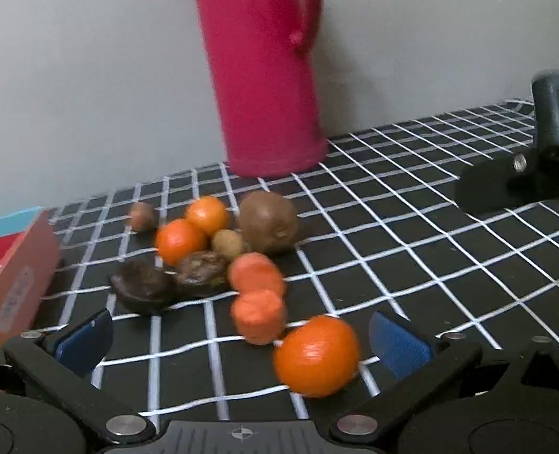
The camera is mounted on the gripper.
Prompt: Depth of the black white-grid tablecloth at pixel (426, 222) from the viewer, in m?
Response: Roughly 0.322 metres

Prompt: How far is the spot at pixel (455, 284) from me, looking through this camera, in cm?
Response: Roughly 24.8 centimetres

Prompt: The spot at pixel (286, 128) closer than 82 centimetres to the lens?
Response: Yes

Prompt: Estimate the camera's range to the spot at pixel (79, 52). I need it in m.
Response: Roughly 0.452 metres

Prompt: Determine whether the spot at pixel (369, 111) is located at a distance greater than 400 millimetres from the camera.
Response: Yes

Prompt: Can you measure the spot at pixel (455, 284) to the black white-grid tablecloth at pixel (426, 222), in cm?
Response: Roughly 8.5 centimetres

